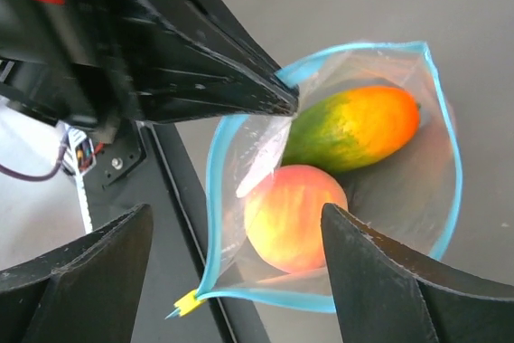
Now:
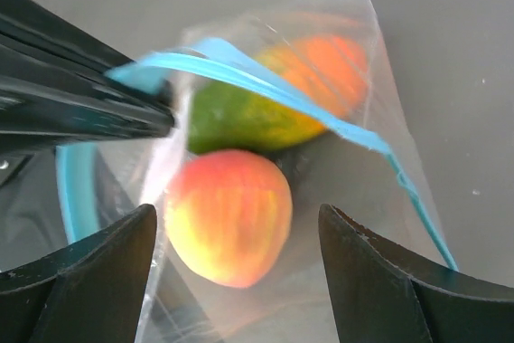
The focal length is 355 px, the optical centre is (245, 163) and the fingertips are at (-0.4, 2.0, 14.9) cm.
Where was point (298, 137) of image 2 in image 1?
[359, 161]
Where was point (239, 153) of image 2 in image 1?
[312, 164]
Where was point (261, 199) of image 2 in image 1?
[319, 195]
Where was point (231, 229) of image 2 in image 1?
[293, 215]
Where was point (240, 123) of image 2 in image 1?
[314, 141]
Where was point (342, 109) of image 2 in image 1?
[393, 141]
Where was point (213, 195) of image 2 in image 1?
[282, 189]
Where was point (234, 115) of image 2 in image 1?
[312, 134]
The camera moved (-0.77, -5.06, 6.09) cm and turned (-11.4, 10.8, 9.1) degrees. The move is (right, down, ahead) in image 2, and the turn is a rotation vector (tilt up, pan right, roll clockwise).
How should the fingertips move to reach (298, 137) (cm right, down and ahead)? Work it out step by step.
Match in image 1: (359, 161)
Lens distortion: small
Without the rotation = (359, 161) rotated by (11.4, -10.8, -9.1) degrees = (283, 78)
Shift in y = 78 - 137 = -59 px
Pixels from centre = 78 - 163 = -85 px
Depth = (focal length × move down - pixels from centre × move ahead) / shift = (355 × (-5.06) - (-85) × 6.09) / (-59) = (-1796.3 - (-517.65)) / (-59) = -1278.65 / (-59) = 21.7 cm
Right of the camera = (x - centre x) × depth / focal length = (298 - 245) × 21.7 / 355 = 3.2 cm
Down from the camera = (y - centre y) × depth / focal length = (137 - 163) × 21.7 / 355 = -1.6 cm
From the fingertips = (right, down, depth) - fingertips = (3.2, -1.6, 21.7) - (-0.4, 2.0, 14.9) = (3.6, -3.6, 6.8) cm
If I closed now, would that point be between the fingertips? no
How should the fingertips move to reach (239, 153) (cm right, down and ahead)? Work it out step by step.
Match in image 1: (312, 164)
Lens distortion: small
Without the rotation = (312, 164) rotated by (11.4, -10.8, -9.1) degrees = (239, 88)
Shift in y = 88 - 153 = -65 px
Pixels from centre = 88 - 163 = -75 px
Depth = (focal length × move down - pixels from centre × move ahead) / shift = (355 × (-5.06) - (-75) × 6.09) / (-65) = (-1796.3 - (-456.75)) / (-65) = -1339.55 / (-65) = 20.6 cm
Right of the camera = (x - centre x) × depth / focal length = (239 - 245) × 20.6 / 355 = -0.3 cm
Down from the camera = (y - centre y) × depth / focal length = (153 - 163) × 20.6 / 355 = -0.6 cm
From the fingertips = (right, down, depth) - fingertips = (-0.3, -0.6, 20.6) - (-0.4, 2.0, 14.9) = (0.1, -2.6, 5.7) cm
If I closed now, would that point be between the fingertips? no
